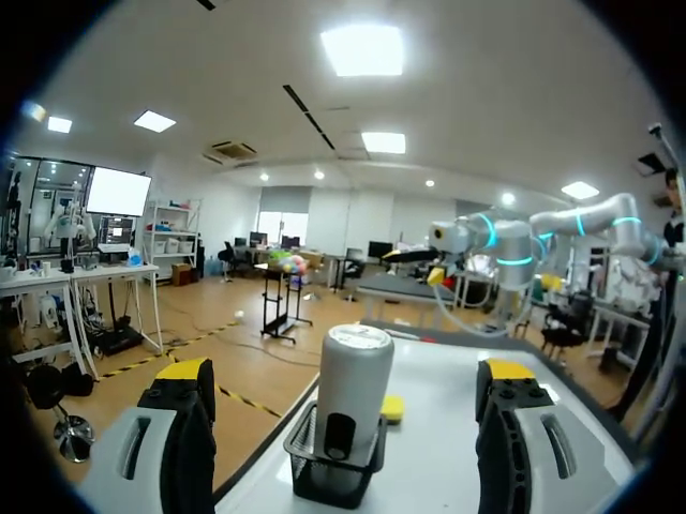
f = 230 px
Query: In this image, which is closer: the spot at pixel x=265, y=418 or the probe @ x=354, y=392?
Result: the probe @ x=354, y=392
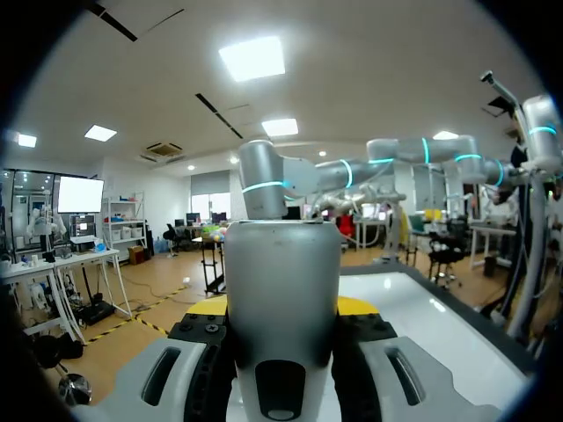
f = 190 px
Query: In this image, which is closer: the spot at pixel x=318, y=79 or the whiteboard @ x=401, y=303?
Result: the whiteboard @ x=401, y=303
